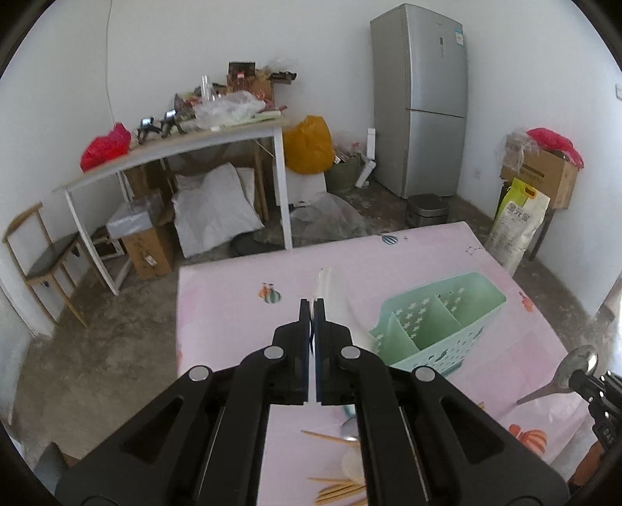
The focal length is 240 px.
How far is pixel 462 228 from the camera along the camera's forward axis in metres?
0.581

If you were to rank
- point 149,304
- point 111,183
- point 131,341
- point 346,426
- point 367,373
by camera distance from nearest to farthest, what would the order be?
point 367,373 → point 346,426 → point 131,341 → point 149,304 → point 111,183

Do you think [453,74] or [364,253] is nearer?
[364,253]

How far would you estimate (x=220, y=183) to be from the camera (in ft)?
4.331

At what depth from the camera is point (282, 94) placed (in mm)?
1679

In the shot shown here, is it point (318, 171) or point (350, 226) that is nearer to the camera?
point (350, 226)

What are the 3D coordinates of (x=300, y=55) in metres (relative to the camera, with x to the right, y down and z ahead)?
(-0.100, -1.591, 1.500)

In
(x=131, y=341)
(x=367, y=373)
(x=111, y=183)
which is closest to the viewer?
(x=367, y=373)

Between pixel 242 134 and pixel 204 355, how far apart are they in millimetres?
708

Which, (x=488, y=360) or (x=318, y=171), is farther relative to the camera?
(x=318, y=171)

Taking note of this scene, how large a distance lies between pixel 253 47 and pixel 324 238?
167.8 centimetres

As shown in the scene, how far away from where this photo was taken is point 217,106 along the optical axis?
2.462ft

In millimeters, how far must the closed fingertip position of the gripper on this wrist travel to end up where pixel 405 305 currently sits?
141

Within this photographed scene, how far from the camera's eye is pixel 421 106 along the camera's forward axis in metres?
1.367

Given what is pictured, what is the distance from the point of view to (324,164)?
163.2cm

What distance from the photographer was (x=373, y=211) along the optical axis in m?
1.687

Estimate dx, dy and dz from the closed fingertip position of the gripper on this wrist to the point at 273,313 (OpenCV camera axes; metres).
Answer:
(-0.064, 0.076, 0.256)

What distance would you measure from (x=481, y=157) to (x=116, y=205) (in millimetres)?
3035

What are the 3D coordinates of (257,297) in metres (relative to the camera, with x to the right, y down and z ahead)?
(-0.099, 0.089, 0.421)

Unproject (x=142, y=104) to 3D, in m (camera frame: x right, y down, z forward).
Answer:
(-1.507, -1.273, 1.422)

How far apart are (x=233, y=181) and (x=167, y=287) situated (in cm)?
73.4

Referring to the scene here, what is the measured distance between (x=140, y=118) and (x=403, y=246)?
7.582 ft

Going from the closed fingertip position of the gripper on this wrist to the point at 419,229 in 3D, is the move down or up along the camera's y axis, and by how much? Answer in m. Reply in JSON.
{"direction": "up", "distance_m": 0.084}

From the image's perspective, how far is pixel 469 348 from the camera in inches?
9.23

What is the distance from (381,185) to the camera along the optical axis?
208.9 cm

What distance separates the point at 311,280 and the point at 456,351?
293 millimetres

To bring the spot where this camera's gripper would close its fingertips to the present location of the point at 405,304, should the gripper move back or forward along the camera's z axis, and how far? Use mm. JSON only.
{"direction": "forward", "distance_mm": 99}
